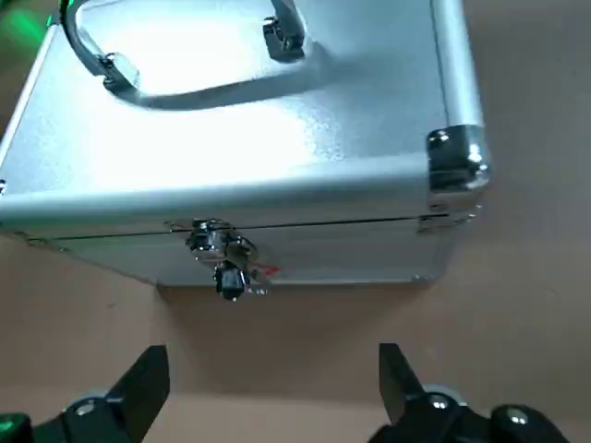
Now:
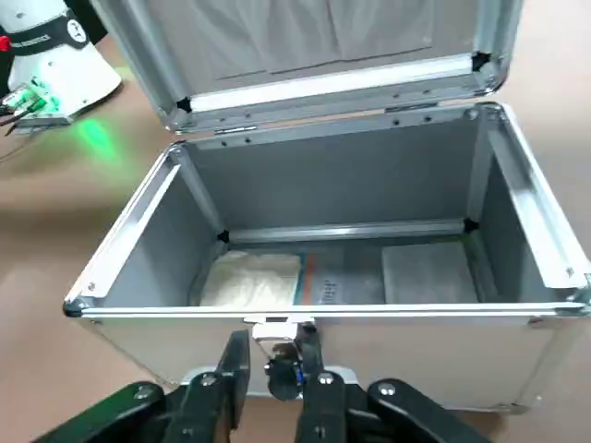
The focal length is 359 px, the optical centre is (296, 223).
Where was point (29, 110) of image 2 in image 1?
out of view
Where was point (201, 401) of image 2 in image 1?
on the gripper
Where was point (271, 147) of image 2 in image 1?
hidden
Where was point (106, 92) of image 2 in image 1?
out of view
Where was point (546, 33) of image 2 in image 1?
out of view
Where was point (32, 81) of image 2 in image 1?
out of view
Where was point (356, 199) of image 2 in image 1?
hidden
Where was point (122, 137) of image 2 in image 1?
hidden
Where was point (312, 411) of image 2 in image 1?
on the gripper
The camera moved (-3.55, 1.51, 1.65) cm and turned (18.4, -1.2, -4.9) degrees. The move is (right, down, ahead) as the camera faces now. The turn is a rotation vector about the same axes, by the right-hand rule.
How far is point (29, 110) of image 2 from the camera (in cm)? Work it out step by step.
In image 1: out of view, so can't triangulate
Estimated depth ≈ 65.5 cm
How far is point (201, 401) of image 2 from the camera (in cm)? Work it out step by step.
In image 1: it moves with the camera, so can't triangulate
Estimated depth ≈ 9.7 cm
